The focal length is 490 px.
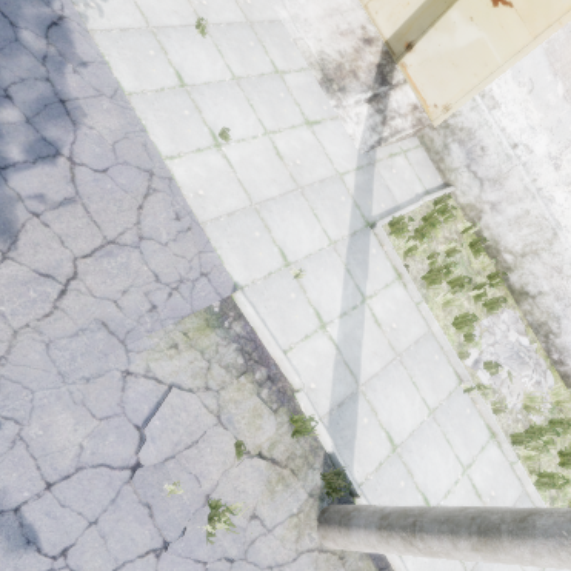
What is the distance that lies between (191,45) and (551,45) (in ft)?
18.4

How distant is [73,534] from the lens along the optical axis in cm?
433

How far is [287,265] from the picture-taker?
7060 mm

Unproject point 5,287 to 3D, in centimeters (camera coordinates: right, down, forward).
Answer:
(-286, 2, 483)

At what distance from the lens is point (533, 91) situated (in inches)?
340

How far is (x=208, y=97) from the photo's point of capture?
7.42 m

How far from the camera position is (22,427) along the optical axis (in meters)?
4.44

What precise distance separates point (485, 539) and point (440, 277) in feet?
16.3

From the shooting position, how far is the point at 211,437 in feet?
17.8

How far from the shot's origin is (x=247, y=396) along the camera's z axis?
587 centimetres

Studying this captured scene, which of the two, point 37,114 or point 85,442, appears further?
point 37,114

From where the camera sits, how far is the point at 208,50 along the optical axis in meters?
7.80

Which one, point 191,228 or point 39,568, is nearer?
point 39,568

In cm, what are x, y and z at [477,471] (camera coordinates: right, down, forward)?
(294, 291, 768)

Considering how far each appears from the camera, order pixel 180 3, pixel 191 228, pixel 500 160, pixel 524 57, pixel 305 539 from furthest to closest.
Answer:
pixel 500 160, pixel 524 57, pixel 180 3, pixel 191 228, pixel 305 539

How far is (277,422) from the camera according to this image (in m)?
6.02

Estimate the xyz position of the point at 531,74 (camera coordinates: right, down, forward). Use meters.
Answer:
(3.97, -3.40, 8.58)

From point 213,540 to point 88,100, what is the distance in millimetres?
5458

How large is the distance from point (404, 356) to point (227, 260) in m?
3.20

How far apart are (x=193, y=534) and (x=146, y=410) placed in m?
1.38

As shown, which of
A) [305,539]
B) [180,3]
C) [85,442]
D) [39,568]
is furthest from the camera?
[180,3]

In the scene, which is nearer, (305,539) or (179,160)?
(305,539)

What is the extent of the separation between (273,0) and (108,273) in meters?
6.43
